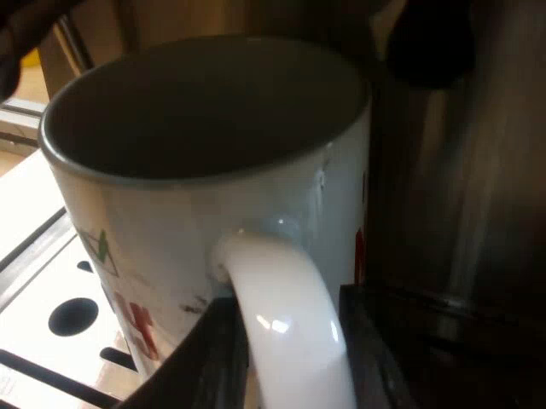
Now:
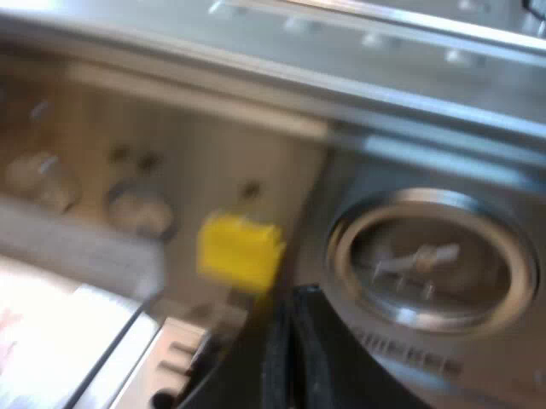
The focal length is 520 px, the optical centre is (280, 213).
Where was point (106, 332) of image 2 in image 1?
[31, 207]
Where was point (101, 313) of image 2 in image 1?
[32, 186]
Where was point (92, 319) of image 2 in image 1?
[17, 194]
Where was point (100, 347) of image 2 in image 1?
[19, 224]
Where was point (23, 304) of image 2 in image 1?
out of view
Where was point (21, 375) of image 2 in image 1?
out of view
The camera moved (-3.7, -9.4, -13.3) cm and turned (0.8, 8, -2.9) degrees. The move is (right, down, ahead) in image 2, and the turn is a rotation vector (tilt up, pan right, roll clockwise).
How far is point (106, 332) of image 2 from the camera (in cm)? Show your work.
Match in image 1: (31, 207)
Lens distortion: small
Corrected for the turn = (31, 207) rotated by (-0.8, -8, 2.9) degrees = (-65, 199)
Disparity in x = -65 − 106 = -171 px
Pixels from centre = -65 − 280 = -345 px
Depth = (focal length × move right − pixels from centre × move ahead) / disparity = (520 × (-3.7) − (-345) × (-13.3)) / (-171) = (-1924 − 4588.5) / (-171) = -6512.5 / (-171) = 38.1 cm
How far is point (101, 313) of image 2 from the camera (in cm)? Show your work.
Match in image 1: (32, 186)
Lens distortion: small
Corrected for the turn = (32, 186) rotated by (-0.8, -8, 2.9) degrees = (-62, 176)
Disparity in x = -62 − 101 = -163 px
Pixels from centre = -62 − 280 = -342 px
Depth = (focal length × move right − pixels from centre × move ahead) / disparity = (520 × (-3.7) − (-342) × (-13.3)) / (-163) = (-1924 − 4548.6) / (-163) = -6472.6 / (-163) = 39.7 cm
